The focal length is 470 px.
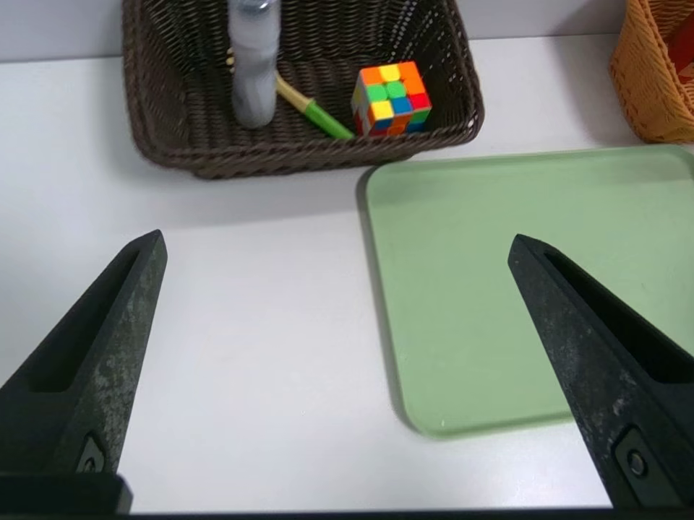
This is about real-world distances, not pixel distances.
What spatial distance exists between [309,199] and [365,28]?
7.57 inches

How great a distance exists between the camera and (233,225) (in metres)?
0.453

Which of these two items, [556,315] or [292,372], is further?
[292,372]

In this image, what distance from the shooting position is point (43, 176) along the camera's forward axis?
440 millimetres

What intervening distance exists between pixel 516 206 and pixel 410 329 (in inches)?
7.07

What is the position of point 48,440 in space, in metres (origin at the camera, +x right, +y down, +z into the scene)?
(-0.042, 0.025, 0.061)

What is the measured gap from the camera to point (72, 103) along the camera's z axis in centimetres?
47.2

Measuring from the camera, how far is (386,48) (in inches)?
20.32

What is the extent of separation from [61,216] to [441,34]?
40.2cm

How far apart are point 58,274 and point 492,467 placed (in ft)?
1.405

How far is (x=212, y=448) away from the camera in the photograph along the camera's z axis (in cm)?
38.3

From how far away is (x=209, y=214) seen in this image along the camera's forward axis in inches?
17.83

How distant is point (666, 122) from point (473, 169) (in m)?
0.194

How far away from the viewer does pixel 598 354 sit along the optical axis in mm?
92

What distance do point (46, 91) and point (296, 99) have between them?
10.62 inches

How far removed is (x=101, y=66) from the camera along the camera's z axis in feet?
1.612

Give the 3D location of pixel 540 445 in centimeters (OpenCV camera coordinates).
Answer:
(17.0, 16.4, 42.6)

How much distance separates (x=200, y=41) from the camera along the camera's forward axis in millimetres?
462

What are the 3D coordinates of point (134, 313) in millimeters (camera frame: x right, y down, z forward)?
(-44, 11, 94)

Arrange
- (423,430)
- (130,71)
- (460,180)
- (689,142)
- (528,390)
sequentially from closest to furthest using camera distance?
(130,71) → (423,430) → (528,390) → (460,180) → (689,142)

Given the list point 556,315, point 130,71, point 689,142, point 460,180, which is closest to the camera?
point 556,315

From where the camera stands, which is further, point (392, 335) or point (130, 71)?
point (392, 335)
